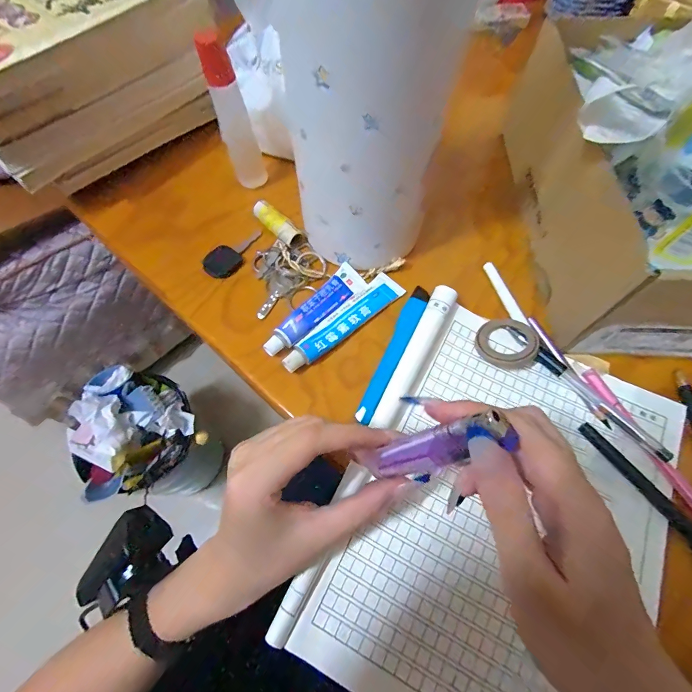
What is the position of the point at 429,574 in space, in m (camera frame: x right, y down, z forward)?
(0.051, 0.141, 0.230)

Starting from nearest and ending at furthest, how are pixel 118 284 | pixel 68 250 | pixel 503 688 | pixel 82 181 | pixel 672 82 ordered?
1. pixel 503 688
2. pixel 672 82
3. pixel 82 181
4. pixel 68 250
5. pixel 118 284

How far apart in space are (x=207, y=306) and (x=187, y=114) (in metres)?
0.221

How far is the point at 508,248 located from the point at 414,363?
0.158 m

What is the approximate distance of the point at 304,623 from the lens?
0.219 m

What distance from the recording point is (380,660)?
214 mm

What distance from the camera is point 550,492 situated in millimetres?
144

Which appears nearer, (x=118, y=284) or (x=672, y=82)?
(x=672, y=82)

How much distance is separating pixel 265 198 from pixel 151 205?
11.4cm

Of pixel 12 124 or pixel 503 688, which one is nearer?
pixel 503 688

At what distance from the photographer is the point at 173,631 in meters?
0.222

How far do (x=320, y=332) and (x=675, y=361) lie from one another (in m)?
0.284

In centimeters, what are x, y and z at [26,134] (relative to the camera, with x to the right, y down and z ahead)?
(-25.6, -16.9, 29.8)

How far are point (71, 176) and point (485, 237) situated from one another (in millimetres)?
391

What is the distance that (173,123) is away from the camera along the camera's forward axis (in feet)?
1.259

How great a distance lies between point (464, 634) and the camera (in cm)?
21.8

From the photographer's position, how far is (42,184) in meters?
0.333

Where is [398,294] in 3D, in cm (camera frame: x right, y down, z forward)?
(4.6, -4.4, 32.5)

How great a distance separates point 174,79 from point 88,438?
586mm

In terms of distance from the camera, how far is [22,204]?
1.922 ft

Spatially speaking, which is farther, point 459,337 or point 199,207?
point 199,207

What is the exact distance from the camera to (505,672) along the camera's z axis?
0.692ft

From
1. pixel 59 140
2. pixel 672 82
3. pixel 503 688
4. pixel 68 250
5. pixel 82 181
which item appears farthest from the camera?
pixel 68 250
